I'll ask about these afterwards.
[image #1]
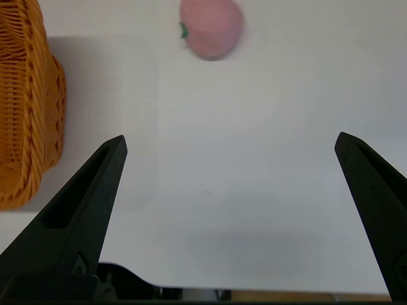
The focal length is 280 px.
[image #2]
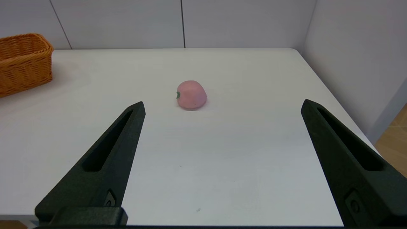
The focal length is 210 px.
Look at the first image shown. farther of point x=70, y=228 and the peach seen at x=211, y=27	The peach seen at x=211, y=27.
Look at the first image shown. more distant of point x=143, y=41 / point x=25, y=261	Point x=143, y=41.
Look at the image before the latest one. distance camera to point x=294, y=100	38.7 centimeters.
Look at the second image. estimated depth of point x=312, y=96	45.6 centimeters.
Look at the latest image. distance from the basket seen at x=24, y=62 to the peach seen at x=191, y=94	40.9 centimeters.
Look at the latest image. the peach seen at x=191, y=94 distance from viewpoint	42.7 centimeters.
